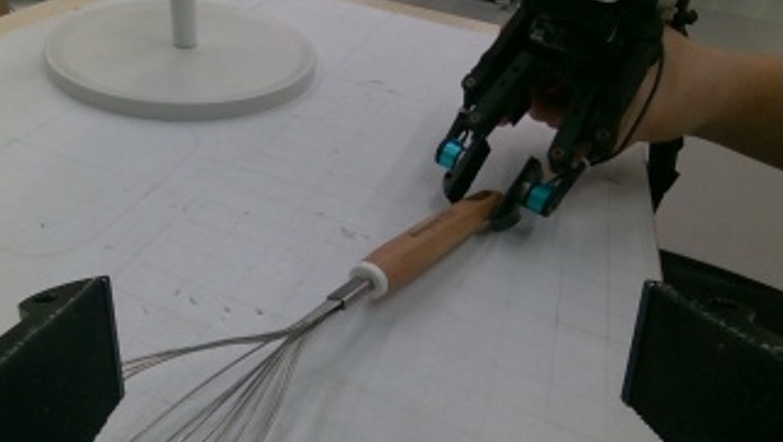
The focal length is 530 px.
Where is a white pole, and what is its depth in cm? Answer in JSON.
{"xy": [181, 42], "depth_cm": 41.6}
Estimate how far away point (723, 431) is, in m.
0.074
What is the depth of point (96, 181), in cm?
29.8
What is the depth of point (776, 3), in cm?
311.6
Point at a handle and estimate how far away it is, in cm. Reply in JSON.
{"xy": [403, 257], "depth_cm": 24.8}
